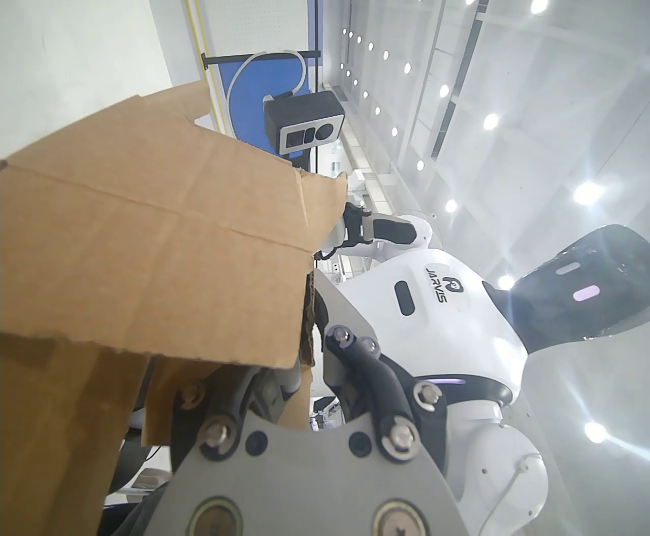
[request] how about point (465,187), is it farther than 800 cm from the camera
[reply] no
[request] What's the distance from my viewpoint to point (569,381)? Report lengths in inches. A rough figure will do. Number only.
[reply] 117
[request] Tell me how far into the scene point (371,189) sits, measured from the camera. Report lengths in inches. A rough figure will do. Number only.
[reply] 243
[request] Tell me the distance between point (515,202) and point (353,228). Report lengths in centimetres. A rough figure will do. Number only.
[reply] 489
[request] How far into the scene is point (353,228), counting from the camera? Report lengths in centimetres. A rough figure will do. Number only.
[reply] 25
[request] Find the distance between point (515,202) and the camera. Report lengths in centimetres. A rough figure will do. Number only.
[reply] 374
